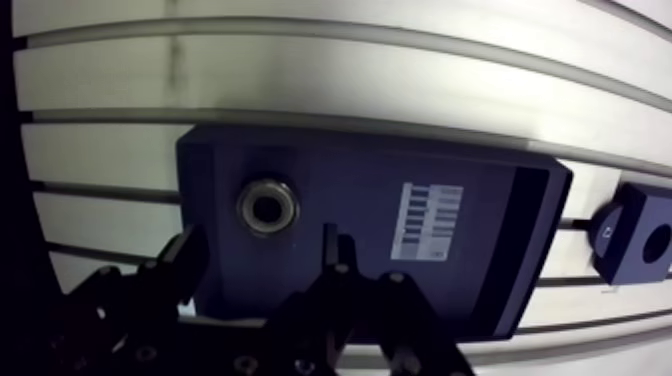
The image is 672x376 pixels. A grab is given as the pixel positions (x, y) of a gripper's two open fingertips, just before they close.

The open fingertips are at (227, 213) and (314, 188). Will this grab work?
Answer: Yes

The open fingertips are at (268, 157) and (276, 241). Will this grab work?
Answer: Yes

